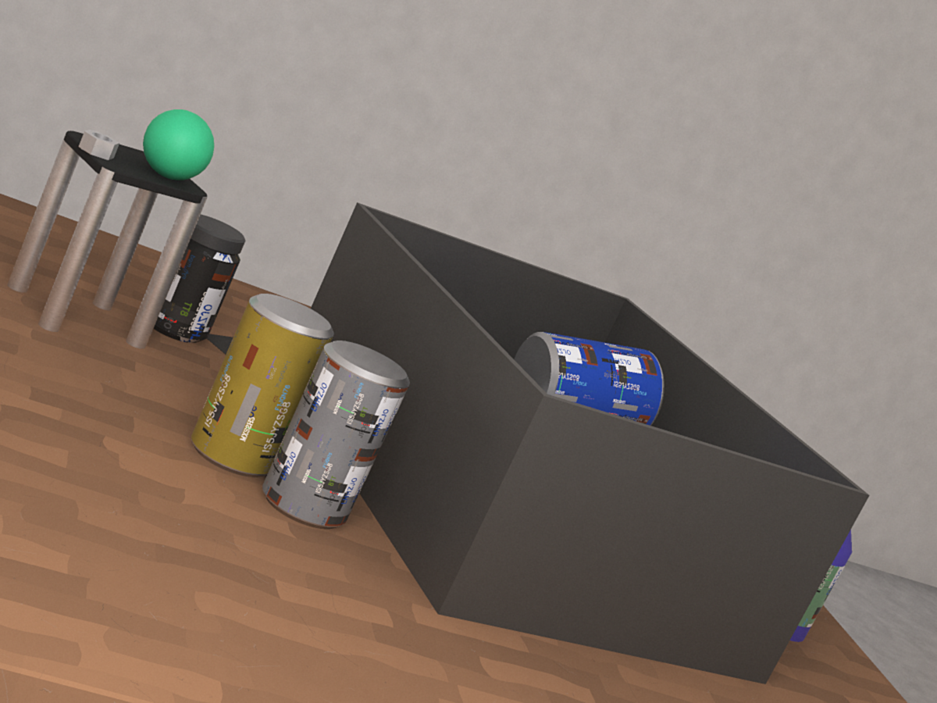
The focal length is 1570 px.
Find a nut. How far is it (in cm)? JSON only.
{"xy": [98, 144], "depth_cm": 123.0}
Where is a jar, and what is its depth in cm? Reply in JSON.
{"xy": [201, 281], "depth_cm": 134.4}
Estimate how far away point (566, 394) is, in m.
1.25
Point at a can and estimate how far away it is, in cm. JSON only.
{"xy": [335, 434], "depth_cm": 108.7}
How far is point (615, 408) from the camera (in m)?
1.28
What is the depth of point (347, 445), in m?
1.09
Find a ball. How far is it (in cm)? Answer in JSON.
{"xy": [178, 144], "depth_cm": 123.9}
